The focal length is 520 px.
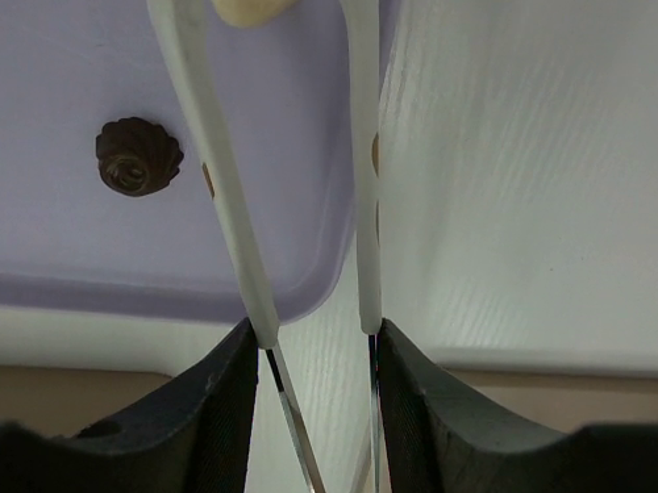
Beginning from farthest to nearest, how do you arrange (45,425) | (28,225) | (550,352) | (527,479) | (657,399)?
1. (657,399)
2. (550,352)
3. (45,425)
4. (28,225)
5. (527,479)

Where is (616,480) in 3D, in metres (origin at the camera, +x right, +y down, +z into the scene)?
(0.019, 0.015, 0.034)

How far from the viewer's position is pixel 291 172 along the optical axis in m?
0.20

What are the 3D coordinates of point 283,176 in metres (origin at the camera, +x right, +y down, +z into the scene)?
(-0.017, -0.027, 0.197)

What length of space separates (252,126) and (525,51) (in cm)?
9.9

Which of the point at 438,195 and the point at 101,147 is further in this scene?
the point at 438,195

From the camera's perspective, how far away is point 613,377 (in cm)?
28.8

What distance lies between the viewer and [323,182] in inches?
7.85

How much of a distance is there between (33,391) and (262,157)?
158 mm

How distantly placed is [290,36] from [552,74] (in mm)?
93

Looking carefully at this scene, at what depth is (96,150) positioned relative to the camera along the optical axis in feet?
0.58

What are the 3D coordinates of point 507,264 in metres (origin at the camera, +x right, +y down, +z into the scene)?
(0.080, 0.008, 0.233)

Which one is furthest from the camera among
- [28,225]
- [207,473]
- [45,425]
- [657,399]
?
[657,399]

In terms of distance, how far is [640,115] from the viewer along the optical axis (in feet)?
0.64

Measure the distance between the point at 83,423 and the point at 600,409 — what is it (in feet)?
0.91

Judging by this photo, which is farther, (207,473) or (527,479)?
(207,473)

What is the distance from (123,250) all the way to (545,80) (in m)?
0.18

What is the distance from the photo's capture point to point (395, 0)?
0.16 metres

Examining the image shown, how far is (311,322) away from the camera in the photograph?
9.70 inches

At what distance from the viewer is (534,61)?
179mm

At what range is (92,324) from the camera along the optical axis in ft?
0.76

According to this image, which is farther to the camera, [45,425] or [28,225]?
[45,425]

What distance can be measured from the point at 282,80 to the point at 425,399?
12.6 cm
